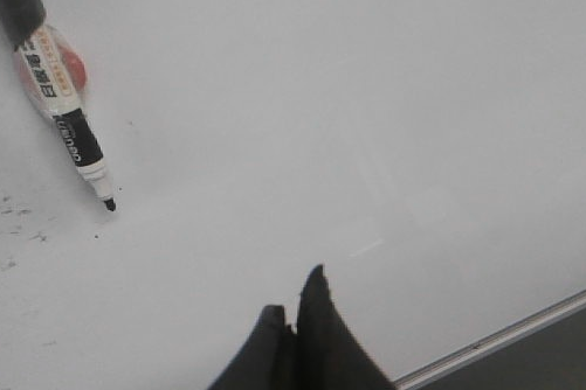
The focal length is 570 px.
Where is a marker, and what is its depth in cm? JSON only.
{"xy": [52, 71], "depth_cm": 26.2}
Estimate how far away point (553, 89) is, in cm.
37.5
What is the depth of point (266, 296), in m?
0.38
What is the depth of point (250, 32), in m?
0.30
